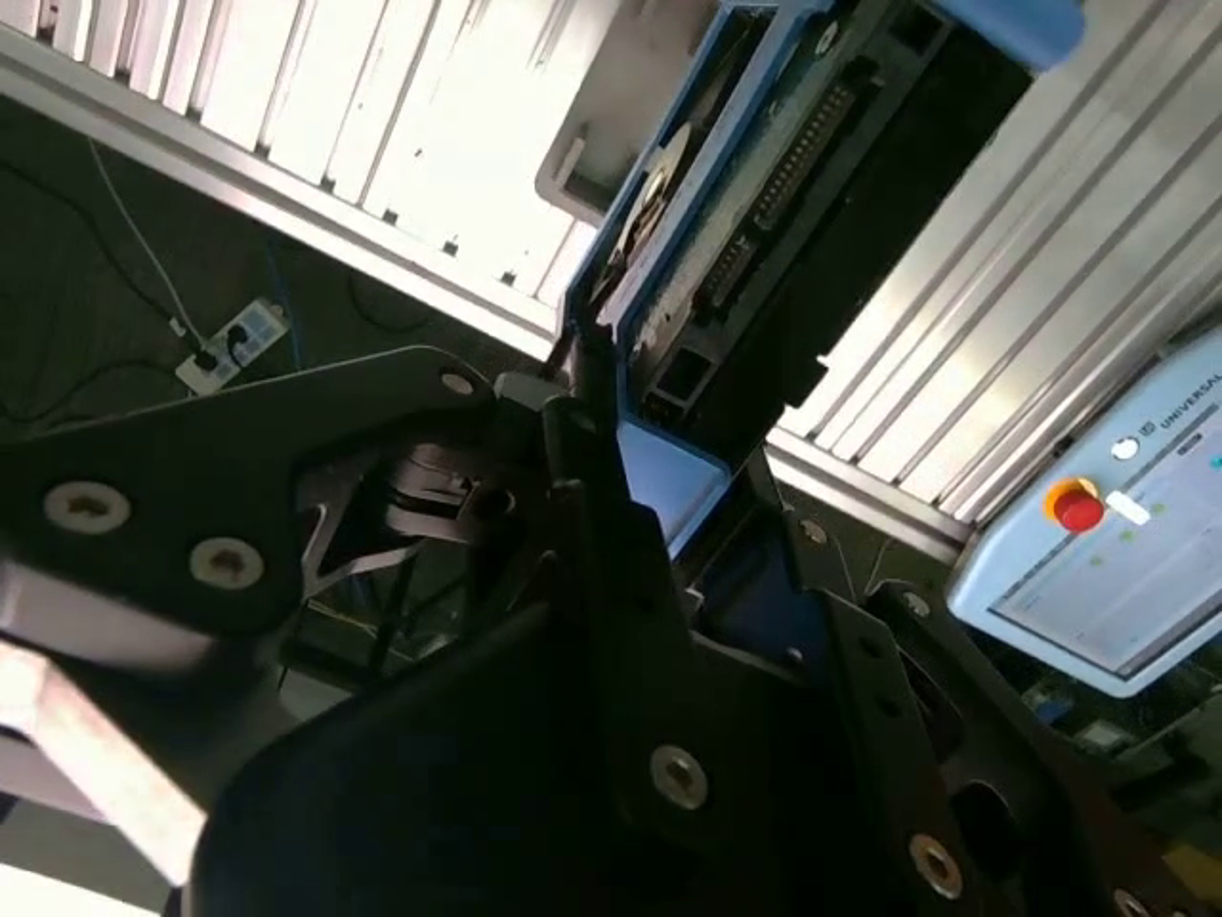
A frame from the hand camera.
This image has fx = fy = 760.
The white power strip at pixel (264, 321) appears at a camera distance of 134cm.
